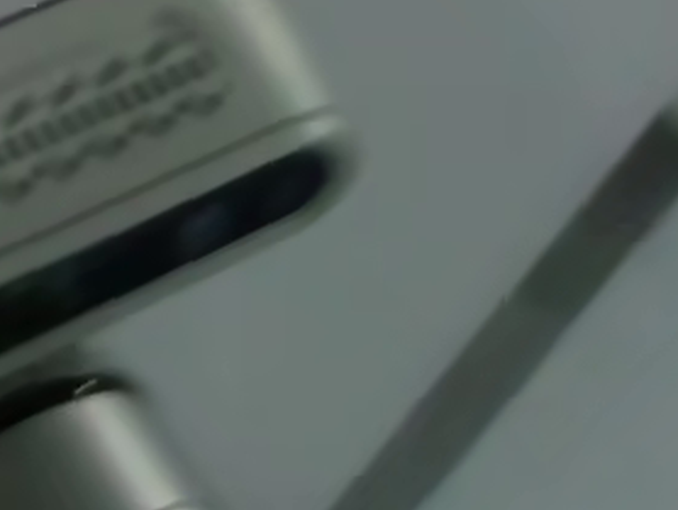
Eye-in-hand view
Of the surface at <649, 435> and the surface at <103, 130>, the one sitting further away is the surface at <649, 435>.
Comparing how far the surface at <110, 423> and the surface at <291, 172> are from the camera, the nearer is the surface at <291, 172>.
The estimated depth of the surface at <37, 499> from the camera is 0.232 m.
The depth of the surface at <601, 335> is 0.954 m.
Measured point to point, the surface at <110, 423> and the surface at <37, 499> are 0.019 m apart.
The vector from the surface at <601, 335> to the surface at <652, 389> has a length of 0.078 m.
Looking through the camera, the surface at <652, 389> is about 0.884 m away.
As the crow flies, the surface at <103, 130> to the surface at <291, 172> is 0.026 m.
